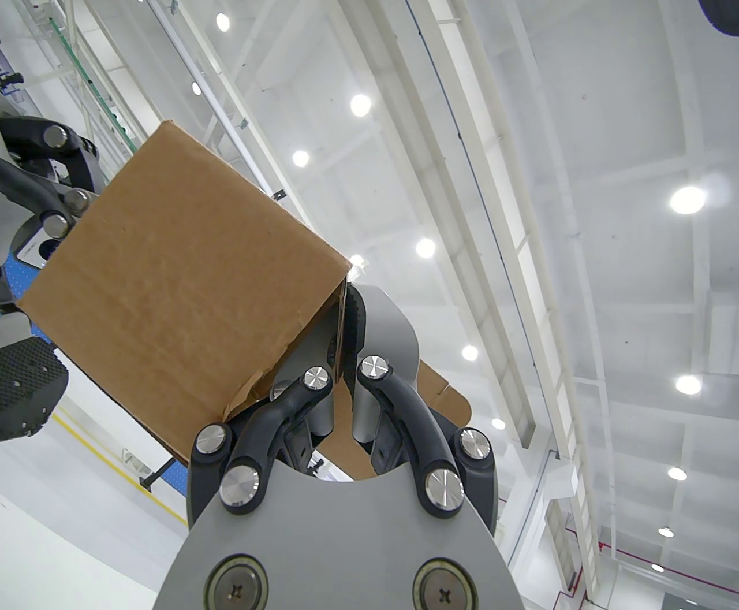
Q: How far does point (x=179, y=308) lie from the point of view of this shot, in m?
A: I'd estimate 0.088 m.
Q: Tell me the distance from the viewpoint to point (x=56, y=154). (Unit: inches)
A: Around 4.0 in.
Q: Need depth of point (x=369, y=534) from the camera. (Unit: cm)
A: Close to 5.0 cm.
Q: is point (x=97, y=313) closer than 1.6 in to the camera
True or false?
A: False.
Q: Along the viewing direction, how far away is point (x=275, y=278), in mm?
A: The camera is 89 mm from point (x=275, y=278).
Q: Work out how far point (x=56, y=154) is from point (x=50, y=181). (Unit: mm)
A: Around 11 mm.
